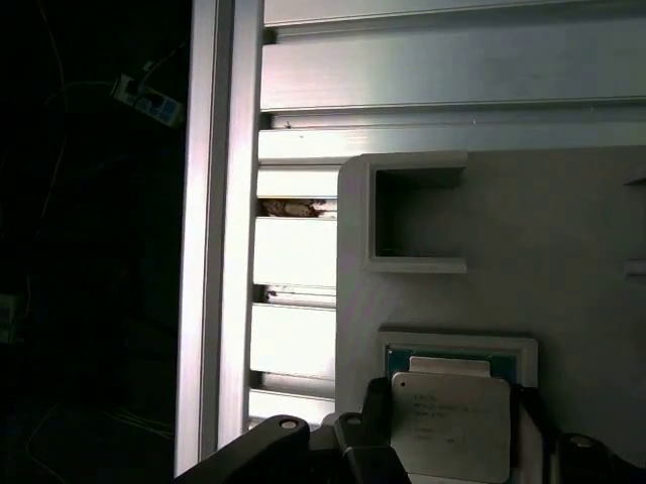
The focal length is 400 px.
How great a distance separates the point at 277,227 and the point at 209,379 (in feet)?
0.252

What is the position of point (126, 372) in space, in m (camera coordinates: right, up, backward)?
(-0.501, -0.317, -1.023)

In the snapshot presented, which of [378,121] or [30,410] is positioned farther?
[30,410]

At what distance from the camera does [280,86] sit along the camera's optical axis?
181 mm

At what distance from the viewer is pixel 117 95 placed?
1.041 meters

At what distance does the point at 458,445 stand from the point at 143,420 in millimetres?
1077

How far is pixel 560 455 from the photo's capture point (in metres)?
0.094

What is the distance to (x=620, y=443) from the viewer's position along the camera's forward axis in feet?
0.463

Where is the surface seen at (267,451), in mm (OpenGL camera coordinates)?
(-12, -47, -94)

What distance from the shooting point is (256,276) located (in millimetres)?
182

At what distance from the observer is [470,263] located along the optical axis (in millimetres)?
154

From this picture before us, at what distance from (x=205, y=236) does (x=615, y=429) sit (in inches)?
7.01

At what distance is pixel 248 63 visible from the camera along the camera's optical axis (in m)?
0.182

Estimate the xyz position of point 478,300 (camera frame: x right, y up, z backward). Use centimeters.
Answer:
(6.0, -2.0, -15.3)

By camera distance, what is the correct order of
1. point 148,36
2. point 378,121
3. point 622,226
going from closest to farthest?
point 622,226
point 378,121
point 148,36

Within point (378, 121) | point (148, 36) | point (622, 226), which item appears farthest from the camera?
point (148, 36)

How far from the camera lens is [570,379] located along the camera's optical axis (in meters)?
0.145

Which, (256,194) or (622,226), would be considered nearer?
(622,226)

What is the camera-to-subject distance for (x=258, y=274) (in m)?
0.181

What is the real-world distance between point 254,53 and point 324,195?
0.073m

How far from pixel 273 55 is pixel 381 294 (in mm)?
118

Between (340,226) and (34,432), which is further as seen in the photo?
(34,432)

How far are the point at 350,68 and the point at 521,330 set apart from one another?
5.04 inches
